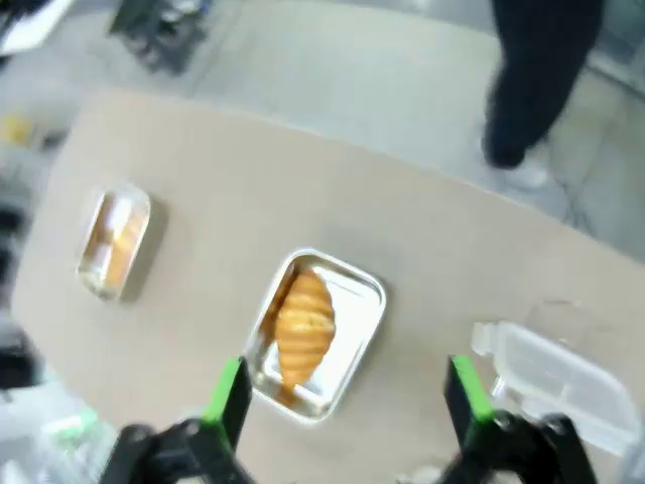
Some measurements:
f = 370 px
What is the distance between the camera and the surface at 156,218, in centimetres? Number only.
51.3
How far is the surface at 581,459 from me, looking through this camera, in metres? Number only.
0.066
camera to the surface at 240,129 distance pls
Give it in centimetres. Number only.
53.3
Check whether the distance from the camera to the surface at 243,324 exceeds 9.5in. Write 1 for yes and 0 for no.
1
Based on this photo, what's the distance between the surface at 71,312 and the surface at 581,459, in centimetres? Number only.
75.5
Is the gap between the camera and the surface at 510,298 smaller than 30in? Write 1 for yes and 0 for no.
1
